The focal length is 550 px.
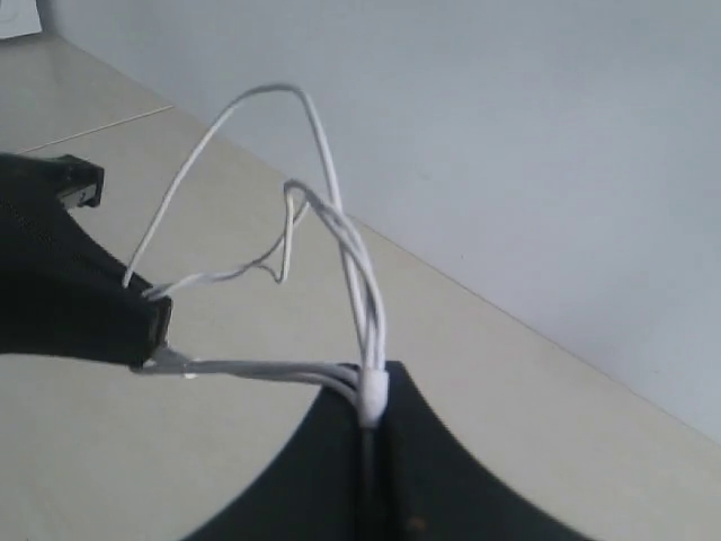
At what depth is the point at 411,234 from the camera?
742 millimetres

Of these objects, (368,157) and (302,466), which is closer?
(302,466)

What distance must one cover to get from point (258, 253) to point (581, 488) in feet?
1.518

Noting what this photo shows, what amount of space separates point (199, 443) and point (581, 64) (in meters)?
0.493

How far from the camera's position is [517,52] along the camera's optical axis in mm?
531

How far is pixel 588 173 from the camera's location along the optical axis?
1.779 ft

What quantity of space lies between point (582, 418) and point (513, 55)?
394mm

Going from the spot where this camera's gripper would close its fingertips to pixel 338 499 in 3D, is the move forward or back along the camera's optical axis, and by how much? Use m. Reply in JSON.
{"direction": "back", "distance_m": 0.050}

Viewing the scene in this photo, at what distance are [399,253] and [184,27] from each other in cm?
47.5

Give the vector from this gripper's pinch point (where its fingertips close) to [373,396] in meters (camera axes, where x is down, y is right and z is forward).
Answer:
(-0.007, 0.001, -0.021)

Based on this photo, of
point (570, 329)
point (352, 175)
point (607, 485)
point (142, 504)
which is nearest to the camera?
point (142, 504)

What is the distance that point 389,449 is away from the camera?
0.279 ft

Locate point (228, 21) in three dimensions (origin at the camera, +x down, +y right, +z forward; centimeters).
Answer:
(-31.6, -18.2, 77.9)

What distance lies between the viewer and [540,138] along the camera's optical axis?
0.557 m

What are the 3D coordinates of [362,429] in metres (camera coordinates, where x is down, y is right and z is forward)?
(0.032, 0.001, 0.097)

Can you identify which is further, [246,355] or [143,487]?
[246,355]

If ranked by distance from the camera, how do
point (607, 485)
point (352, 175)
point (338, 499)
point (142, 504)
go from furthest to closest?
point (352, 175) > point (607, 485) > point (142, 504) > point (338, 499)

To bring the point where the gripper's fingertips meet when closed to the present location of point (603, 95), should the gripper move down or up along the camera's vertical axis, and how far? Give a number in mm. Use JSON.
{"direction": "up", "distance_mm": 170}

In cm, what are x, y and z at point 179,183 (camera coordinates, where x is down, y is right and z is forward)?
(-9.8, -26.7, 83.1)

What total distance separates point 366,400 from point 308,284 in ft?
2.013

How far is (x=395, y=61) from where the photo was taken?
62.6cm

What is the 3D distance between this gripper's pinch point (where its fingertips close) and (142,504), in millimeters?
446

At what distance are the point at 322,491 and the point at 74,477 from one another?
1.674ft

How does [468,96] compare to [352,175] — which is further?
[352,175]

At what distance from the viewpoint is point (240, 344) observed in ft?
2.042

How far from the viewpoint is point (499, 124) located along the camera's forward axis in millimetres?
580

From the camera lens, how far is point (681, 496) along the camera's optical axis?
559 millimetres
